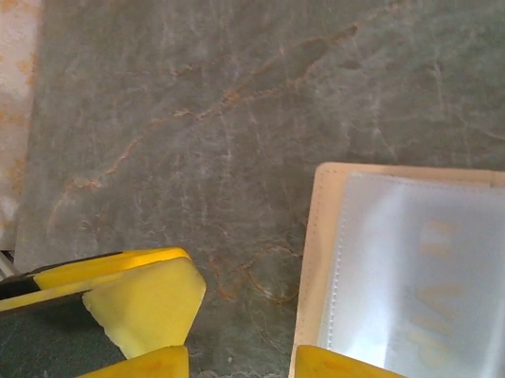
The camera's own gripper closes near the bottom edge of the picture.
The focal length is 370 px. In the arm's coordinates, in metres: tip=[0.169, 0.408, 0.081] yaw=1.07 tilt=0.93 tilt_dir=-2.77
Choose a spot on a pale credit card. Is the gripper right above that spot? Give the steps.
Pale credit card: at (427, 323)
Spot straight below the gripper: (351, 332)
Error right in the picture ≈ 0.026 m
Error up in the picture ≈ 0.006 m
Picture right, in the arm's axes = (cos(yaw), sin(yaw)) = (cos(1.07), sin(1.07)) = (0.480, 0.877)
Picture up, in the arm's axes = (-sin(yaw), cos(yaw)) = (-0.877, 0.480)
Move = error right × picture right + error up × picture up = 0.026 × (0.480, 0.877) + 0.006 × (-0.877, 0.480) = (0.007, 0.026) m
Target = tip + move = (0.169, 0.408) + (0.007, 0.026) = (0.176, 0.434) m
Distance to move = √(0.007² + 0.026²) = 0.027 m
Lined up (within 0.02 m)? 0.027 ≥ 0.02, so no
